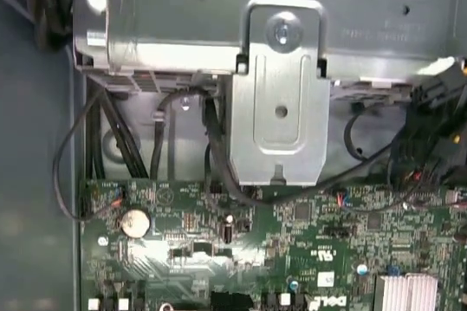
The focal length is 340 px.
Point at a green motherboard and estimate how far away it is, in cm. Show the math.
Location: (203, 244)
Opposite edges: (81, 272), (462, 281)
Apparent size = sqrt((462 - 81)^2 + (281 - 272)^2) = 381 px
Actual size ≈ 30.4 cm
Distance from the camera = focal length * actual size / apparent size = 340 * 30.4 / 381 = 27.1 cm
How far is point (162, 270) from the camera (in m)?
0.257
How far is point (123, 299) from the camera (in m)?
0.239
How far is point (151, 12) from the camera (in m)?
0.157
